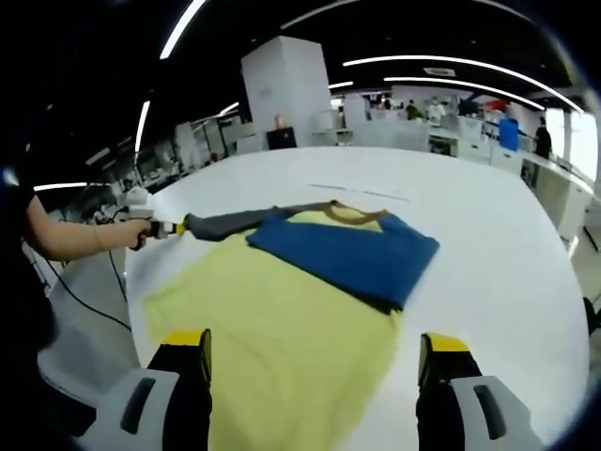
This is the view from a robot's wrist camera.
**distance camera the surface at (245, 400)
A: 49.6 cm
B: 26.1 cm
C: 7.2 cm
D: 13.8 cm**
D

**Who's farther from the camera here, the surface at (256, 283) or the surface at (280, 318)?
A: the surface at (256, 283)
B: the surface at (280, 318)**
A

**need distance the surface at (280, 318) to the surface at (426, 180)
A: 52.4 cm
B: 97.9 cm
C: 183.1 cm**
A

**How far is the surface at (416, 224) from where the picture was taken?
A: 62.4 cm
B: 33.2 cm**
B

